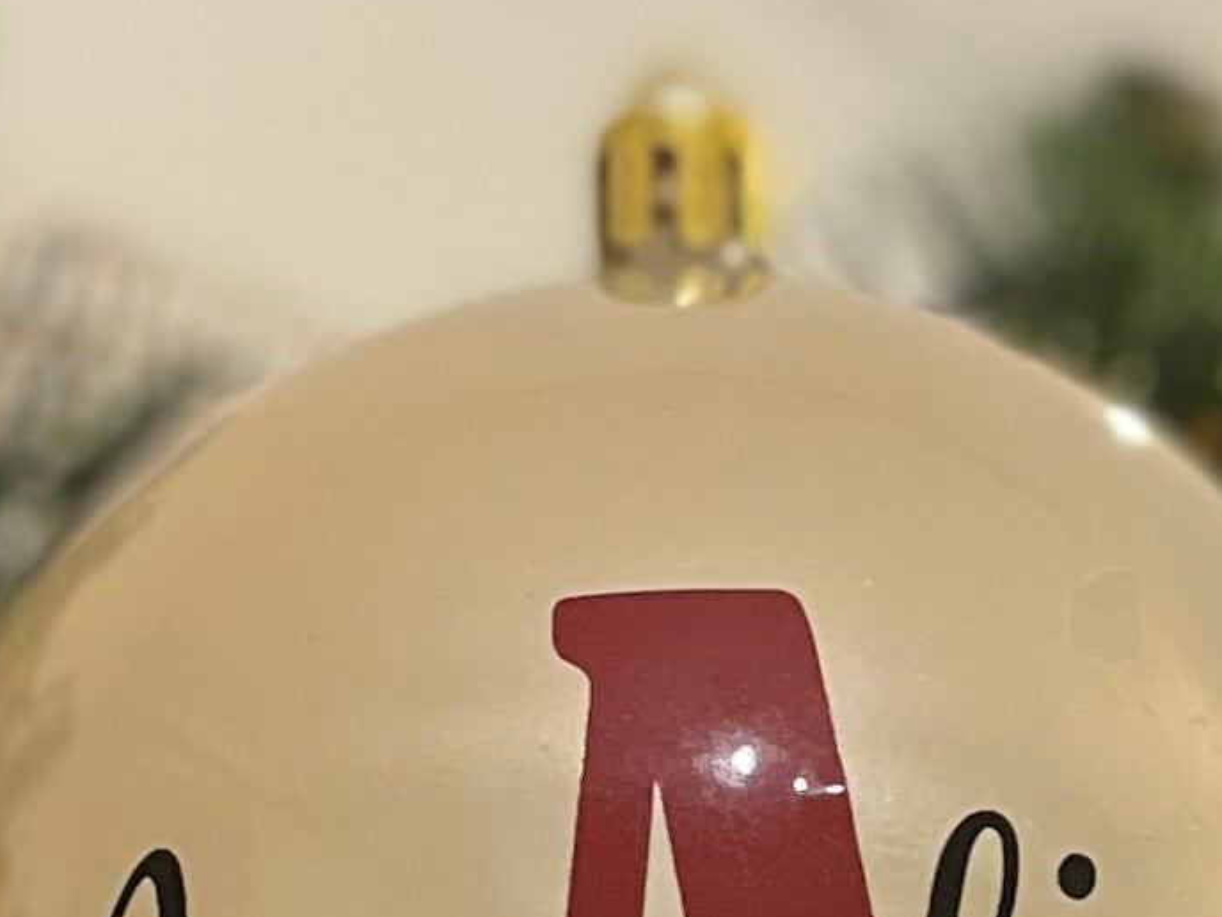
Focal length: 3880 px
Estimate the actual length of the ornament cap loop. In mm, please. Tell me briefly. That's around 12 millimetres.
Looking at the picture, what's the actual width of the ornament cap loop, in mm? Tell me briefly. Roughly 9 millimetres.
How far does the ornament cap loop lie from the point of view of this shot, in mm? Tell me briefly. I'd estimate 211 millimetres.
